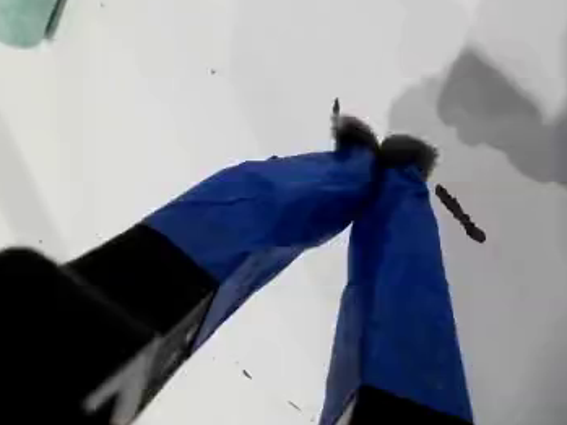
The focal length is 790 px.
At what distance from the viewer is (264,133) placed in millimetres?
237

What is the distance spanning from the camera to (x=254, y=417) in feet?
0.856

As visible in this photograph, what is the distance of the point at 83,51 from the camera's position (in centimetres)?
30.1

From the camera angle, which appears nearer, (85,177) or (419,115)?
(419,115)

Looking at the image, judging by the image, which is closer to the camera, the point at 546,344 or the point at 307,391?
the point at 546,344

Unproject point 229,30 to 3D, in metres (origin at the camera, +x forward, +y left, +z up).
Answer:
(0.242, 0.016, 0.054)

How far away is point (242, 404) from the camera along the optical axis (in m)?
0.264

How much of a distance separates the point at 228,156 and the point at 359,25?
66 mm

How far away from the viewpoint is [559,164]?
0.170 meters

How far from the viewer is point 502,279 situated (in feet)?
0.604

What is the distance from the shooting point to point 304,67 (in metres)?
0.222

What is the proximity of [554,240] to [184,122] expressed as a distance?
13.5 cm

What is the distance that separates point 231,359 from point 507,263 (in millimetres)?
114

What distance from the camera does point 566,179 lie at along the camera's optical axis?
0.169 meters

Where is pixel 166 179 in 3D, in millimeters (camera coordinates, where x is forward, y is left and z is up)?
(276, 39, 11)

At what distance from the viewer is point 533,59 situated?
0.171m

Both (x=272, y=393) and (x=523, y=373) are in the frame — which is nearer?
(x=523, y=373)

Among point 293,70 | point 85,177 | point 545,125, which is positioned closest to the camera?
point 545,125

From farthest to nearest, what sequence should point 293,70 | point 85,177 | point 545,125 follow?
point 85,177 → point 293,70 → point 545,125

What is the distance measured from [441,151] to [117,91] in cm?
13.9

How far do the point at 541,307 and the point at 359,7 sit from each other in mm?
89

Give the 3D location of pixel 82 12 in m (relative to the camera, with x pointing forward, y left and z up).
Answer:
(0.298, 0.071, 0.072)

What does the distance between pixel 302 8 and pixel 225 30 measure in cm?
3.3
